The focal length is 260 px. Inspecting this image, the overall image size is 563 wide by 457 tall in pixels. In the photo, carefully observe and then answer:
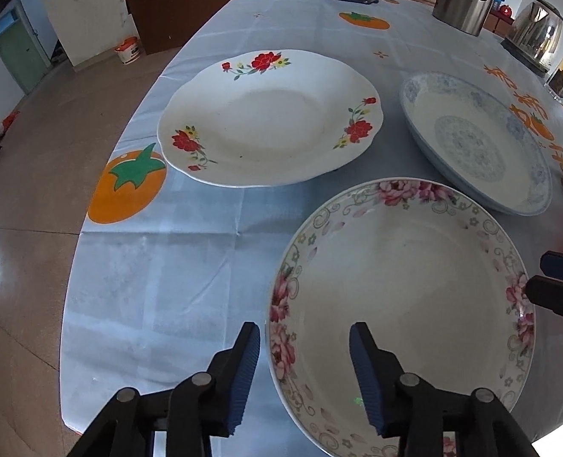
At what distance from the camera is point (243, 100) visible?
8.95 inches

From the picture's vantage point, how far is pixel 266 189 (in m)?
0.186

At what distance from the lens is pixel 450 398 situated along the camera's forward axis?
2.26 inches

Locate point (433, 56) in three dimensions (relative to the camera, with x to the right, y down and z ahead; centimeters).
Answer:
(21.7, -27.1, 28.4)

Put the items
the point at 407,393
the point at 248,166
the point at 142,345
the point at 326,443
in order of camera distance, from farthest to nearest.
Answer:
the point at 248,166 → the point at 142,345 → the point at 326,443 → the point at 407,393

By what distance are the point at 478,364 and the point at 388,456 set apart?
0.085 meters

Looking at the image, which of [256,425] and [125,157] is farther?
[125,157]

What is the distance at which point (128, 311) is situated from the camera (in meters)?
0.155

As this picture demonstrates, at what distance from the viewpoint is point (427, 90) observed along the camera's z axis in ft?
0.700

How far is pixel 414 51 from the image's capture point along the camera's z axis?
287 millimetres

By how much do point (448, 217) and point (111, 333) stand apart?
0.821 ft

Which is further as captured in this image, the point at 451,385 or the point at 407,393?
the point at 451,385

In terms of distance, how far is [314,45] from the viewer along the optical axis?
28.4 centimetres

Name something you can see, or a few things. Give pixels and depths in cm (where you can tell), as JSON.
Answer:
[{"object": "kettle", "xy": [534, 32]}, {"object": "light blue tablecloth", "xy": [155, 275], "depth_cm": 16.5}, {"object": "blue-patterned plate", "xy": [475, 138], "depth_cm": 20.1}, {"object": "red-flowered plate", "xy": [269, 115], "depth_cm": 21.7}, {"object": "pink-flowered plate", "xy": [402, 309], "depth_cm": 14.1}]

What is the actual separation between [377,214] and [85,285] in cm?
22.6

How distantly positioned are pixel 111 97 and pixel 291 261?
2537 mm

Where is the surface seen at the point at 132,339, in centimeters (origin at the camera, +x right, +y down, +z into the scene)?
(-10.4, 7.1, 14.7)

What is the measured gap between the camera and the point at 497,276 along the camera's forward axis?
0.134 meters
